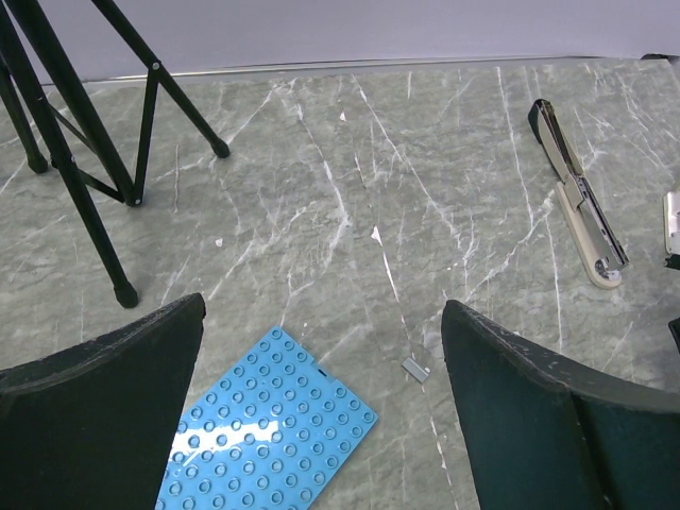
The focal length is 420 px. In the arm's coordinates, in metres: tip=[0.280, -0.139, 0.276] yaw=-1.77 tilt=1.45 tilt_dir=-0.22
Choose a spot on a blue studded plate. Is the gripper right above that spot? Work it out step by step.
Blue studded plate: pixel (268, 436)
Where the gripper would land: (299, 429)
Error right in the picture ≈ -0.026 m
Error up in the picture ≈ -0.006 m
Picture right, in the arm's axes = (cos(yaw), sin(yaw)) = (cos(-1.77), sin(-1.77)) = (-0.198, -0.980)
Picture up, in the arm's axes = (-sin(yaw), cos(yaw)) = (0.980, -0.198)
Move = error right · picture right + error up · picture up = -0.026 · (-0.198, -0.980) + (-0.006) · (0.980, -0.198) = (-0.001, 0.027) m
Goal = tip + move = (0.280, -0.139) + (-0.001, 0.027) = (0.279, -0.112) m
Distance to move = √((-0.001)² + 0.027²) = 0.027 m
Lined up (within 0.02 m)? 0.027 ≥ 0.02, so no
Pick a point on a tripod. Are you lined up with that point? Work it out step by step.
Tripod: pixel (129, 191)
Where the gripper would land: (299, 429)
Error right in the picture ≈ -0.199 m
Error up in the picture ≈ 0.233 m
Picture right, in the arm's axes = (cos(yaw), sin(yaw)) = (cos(-1.77), sin(-1.77)) = (-0.198, -0.980)
Picture up, in the arm's axes = (-sin(yaw), cos(yaw)) = (0.980, -0.198)
Move = error right · picture right + error up · picture up = -0.199 · (-0.198, -0.980) + 0.233 · (0.980, -0.198) = (0.268, 0.149) m
Goal = tip + move = (0.280, -0.139) + (0.268, 0.149) = (0.548, 0.010) m
Distance to move = √(0.268² + 0.149²) = 0.307 m
Lined up (within 0.02 m)? 0.307 ≥ 0.02, so no
